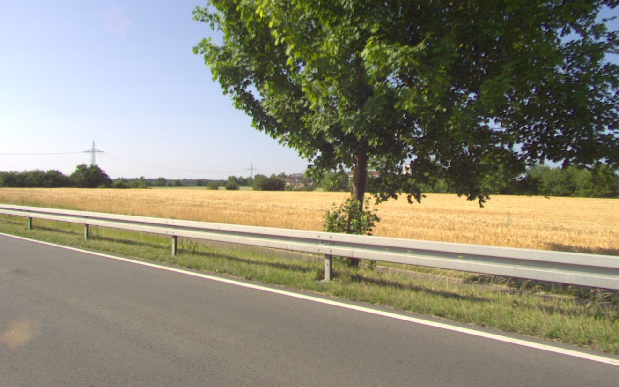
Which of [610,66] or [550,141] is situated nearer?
[610,66]

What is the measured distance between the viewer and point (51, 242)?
38.7ft

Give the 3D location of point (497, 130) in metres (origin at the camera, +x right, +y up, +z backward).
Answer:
(2.97, 0.97, -7.34)

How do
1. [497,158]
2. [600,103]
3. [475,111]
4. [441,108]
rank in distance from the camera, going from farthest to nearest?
[497,158] → [600,103] → [441,108] → [475,111]

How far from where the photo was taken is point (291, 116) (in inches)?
332

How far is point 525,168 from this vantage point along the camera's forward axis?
29.8 feet

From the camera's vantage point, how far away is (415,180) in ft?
28.0

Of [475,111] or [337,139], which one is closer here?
[475,111]

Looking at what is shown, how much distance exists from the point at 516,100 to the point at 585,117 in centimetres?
140

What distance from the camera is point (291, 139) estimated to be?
1084 cm

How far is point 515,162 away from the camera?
30.2 ft

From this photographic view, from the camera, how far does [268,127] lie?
9255mm

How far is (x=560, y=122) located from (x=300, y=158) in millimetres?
5283

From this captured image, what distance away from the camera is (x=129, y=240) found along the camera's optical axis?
38.3 feet

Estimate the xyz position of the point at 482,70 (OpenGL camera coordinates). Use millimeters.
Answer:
(3118, 2152, -8314)

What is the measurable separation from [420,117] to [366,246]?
32.6 ft

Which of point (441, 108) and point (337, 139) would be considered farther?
point (337, 139)

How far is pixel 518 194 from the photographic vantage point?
9144 millimetres

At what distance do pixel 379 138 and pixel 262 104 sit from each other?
2756mm

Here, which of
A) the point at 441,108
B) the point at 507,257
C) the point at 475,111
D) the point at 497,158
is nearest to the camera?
the point at 475,111

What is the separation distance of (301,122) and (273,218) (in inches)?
597

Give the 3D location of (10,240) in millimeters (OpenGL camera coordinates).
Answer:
(-7952, -1198, -12548)

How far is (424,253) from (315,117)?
8.02 m
